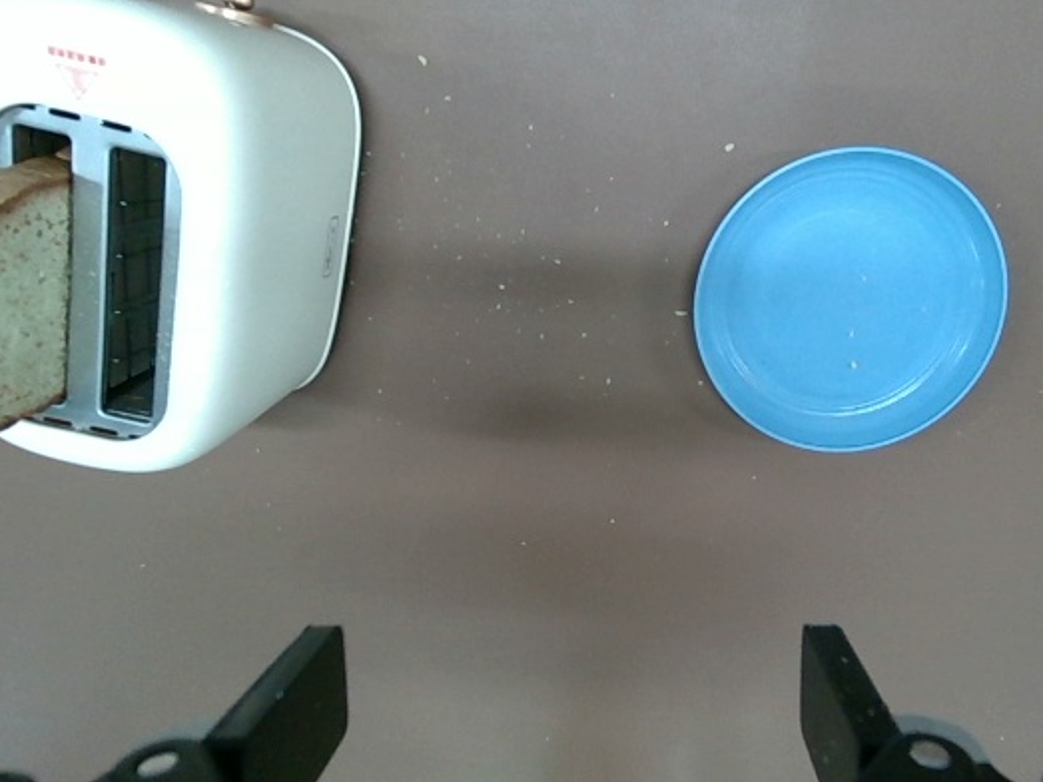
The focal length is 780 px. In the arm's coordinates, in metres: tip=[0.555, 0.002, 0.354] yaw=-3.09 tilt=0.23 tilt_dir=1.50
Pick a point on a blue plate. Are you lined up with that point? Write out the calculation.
Blue plate: at (850, 302)
Going straight down, the gripper lands at: (623, 271)
Error right in the image ≈ 0.149 m
Error up in the image ≈ -0.022 m
Image right, in the arm's axes = (cos(yaw), sin(yaw)) = (cos(-3.09), sin(-3.09)) = (-0.999, -0.052)
Image up, in the arm's axes = (-sin(yaw), cos(yaw)) = (0.052, -0.999)
Move = error right × image right + error up × image up = 0.149 × (-0.999, -0.052) + (-0.022) × (0.052, -0.999) = (-0.150, 0.014) m
Target = tip + move = (0.555, 0.002) + (-0.150, 0.014) = (0.405, 0.016) m
Distance to move = √((-0.150)² + 0.014²) = 0.151 m
Lined up (within 0.02 m)? 0.151 ≥ 0.02, so no
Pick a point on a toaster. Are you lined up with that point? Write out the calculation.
Toaster: at (208, 122)
Going straight down, the gripper lands at: (623, 271)
Error right in the image ≈ -0.172 m
Error up in the image ≈ 0.103 m
Image right, in the arm's axes = (cos(yaw), sin(yaw)) = (cos(-3.09), sin(-3.09)) = (-0.999, -0.052)
Image up, in the arm's axes = (-sin(yaw), cos(yaw)) = (0.052, -0.999)
Move = error right × image right + error up × image up = -0.172 × (-0.999, -0.052) + 0.103 × (0.052, -0.999) = (0.177, -0.094) m
Target = tip + move = (0.555, 0.002) + (0.177, -0.094) = (0.732, -0.092) m
Distance to move = √(0.177² + (-0.094)²) = 0.200 m
Lined up (within 0.02 m)? 0.200 ≥ 0.02, so no
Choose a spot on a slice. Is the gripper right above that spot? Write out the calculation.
Slice: at (22, 196)
Going straight down, the gripper lands at: (623, 271)
Error right in the image ≈ -0.238 m
Error up in the image ≈ 0.075 m
Image right, in the arm's axes = (cos(yaw), sin(yaw)) = (cos(-3.09), sin(-3.09)) = (-0.999, -0.052)
Image up, in the arm's axes = (-sin(yaw), cos(yaw)) = (0.052, -0.999)
Move = error right × image right + error up × image up = -0.238 × (-0.999, -0.052) + 0.075 × (0.052, -0.999) = (0.242, -0.063) m
Target = tip + move = (0.555, 0.002) + (0.242, -0.063) = (0.797, -0.061) m
Distance to move = √(0.242² + (-0.063)²) = 0.250 m
Lined up (within 0.02 m)? 0.250 ≥ 0.02, so no
